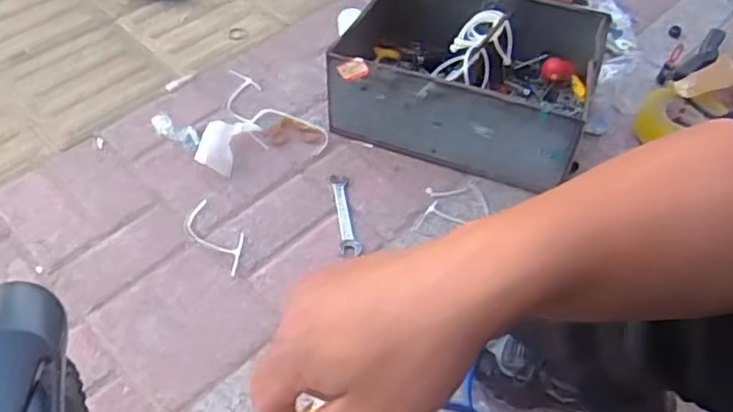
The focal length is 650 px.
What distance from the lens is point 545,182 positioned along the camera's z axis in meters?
1.012

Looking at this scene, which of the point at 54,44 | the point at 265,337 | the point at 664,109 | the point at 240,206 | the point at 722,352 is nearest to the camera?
the point at 722,352

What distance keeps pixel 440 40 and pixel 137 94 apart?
21.80 inches

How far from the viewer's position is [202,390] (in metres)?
0.835

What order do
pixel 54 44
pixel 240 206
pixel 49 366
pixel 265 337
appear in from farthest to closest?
pixel 54 44, pixel 240 206, pixel 265 337, pixel 49 366

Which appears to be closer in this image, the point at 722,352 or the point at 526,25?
the point at 722,352

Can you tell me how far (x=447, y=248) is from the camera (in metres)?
0.308

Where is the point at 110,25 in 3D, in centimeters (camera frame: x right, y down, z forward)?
(-50.5, -35.6, 126.9)

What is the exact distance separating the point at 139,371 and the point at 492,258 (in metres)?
0.673

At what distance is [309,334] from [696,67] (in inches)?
42.74

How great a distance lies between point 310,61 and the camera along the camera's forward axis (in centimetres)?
123.7

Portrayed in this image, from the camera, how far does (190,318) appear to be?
891 millimetres

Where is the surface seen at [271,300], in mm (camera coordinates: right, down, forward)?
(-132, 131, 902)

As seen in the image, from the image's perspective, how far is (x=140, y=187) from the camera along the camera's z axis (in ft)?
3.393

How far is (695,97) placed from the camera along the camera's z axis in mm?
1094

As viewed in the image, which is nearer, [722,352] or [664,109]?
[722,352]

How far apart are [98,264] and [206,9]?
60.0cm

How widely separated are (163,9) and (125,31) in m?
0.083

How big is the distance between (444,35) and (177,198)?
22.02 inches

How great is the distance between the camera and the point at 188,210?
0.999 meters

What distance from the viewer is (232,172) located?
1.039 meters

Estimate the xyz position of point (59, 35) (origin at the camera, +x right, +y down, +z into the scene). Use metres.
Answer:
(-0.590, -0.329, 1.240)

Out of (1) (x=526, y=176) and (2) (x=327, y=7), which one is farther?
(2) (x=327, y=7)
